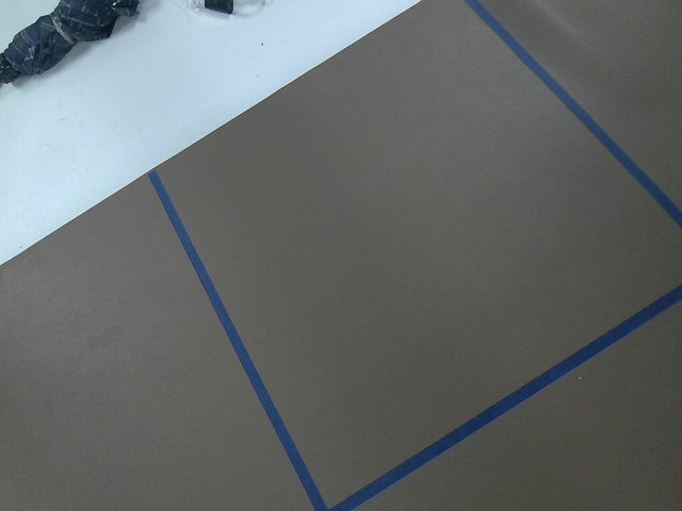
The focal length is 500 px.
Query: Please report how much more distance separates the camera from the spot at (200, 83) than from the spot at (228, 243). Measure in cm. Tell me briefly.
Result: Around 19.9 cm, I think.
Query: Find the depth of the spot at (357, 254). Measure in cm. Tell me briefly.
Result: 48.4 cm.
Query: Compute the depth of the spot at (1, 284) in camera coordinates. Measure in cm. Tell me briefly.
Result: Close to 54.7 cm.
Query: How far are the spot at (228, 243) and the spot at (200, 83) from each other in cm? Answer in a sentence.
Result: That's roughly 32.0 cm.
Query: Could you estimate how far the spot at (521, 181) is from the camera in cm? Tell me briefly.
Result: About 47.6 cm.
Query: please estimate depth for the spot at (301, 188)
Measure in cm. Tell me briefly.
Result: 51.6 cm, roughly.
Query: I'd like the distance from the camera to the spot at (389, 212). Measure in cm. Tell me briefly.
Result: Depth: 49.1 cm.
